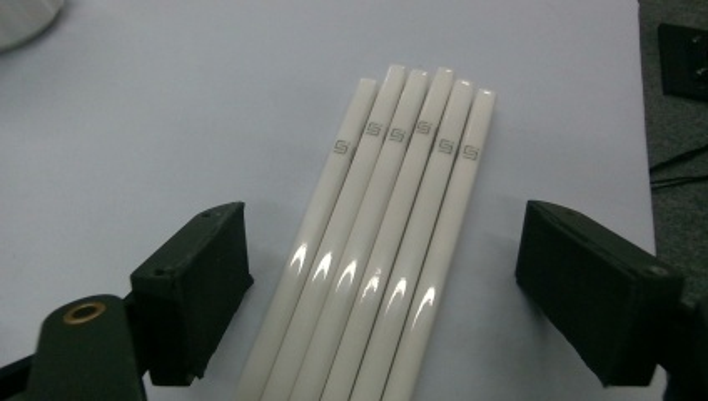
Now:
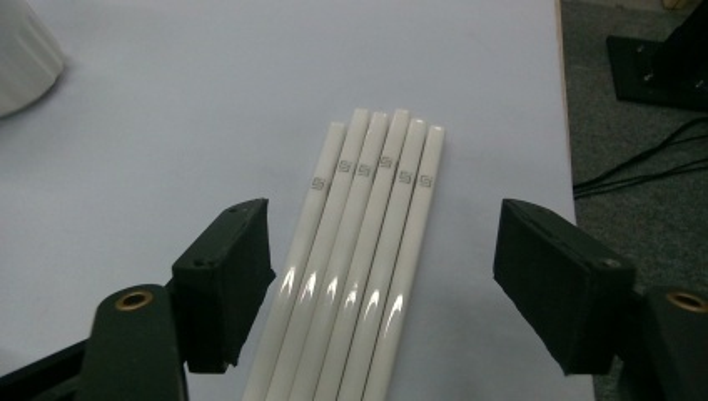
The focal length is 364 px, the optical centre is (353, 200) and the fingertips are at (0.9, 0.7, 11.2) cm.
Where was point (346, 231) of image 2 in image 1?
[371, 204]
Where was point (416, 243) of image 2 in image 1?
[456, 223]
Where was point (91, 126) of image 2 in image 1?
[89, 68]
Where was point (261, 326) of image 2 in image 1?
[263, 309]
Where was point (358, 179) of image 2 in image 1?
[389, 145]
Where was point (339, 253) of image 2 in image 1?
[361, 230]
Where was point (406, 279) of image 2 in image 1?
[441, 267]
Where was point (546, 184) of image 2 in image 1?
[616, 166]
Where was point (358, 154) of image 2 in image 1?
[390, 116]
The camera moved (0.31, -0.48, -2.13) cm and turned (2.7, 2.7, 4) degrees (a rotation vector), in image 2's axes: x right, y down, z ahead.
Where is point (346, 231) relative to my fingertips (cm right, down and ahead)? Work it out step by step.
Match in image 1: (371, 204)
Lens distortion: small
Corrected for the turn = (371, 204) rotated by (-2.7, -2.7, -4) degrees = (355, 220)
Disparity in y = 220 - 231 = -11 px
Pixels from centre = 220 - 200 = 20 px
Depth = (focal length × move down - pixels from centre × move ahead) / disparity = (364 × (-0.48) - 20 × (-2.13)) / (-11) = (-174.72 - (-42.6)) / (-11) = -132.12 / (-11) = 12.0 cm
Right of the camera = (x - centre x) × depth / focal length = (346 - 353) × 12.0 / 364 = -0.2 cm
Down from the camera = (y - centre y) × depth / focal length = (231 - 200) × 12.0 / 364 = 1.0 cm
From the fingertips = (right, down, depth) - fingertips = (-0.2, 1.0, 12.0) - (0.9, 0.7, 11.2) = (-1.1, 0.3, 0.8) cm
Would the fingertips close on that exact spot? maybe
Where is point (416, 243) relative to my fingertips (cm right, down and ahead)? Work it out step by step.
Match in image 1: (456, 223)
Lens distortion: small
Corrected for the turn = (456, 223) rotated by (-2.7, -2.7, -4) degrees = (440, 233)
Disparity in x = 440 - 416 = 24 px
Pixels from centre = 440 - 353 = 87 px
Depth = (focal length × move right - pixels from centre × move ahead) / disparity = (364 × 0.31 - 87 × (-2.13)) / 24 = (112.84 - (-185.31)) / 24 = 298.15 / 24 = 12.4 cm
Right of the camera = (x - centre x) × depth / focal length = (416 - 353) × 12.4 / 364 = 2.1 cm
Down from the camera = (y - centre y) × depth / focal length = (243 - 200) × 12.4 / 364 = 1.5 cm
From the fingertips = (right, down, depth) - fingertips = (2.1, 1.5, 12.4) - (0.9, 0.7, 11.2) = (1.2, 0.8, 1.2) cm
Would the fingertips close on that exact spot? maybe
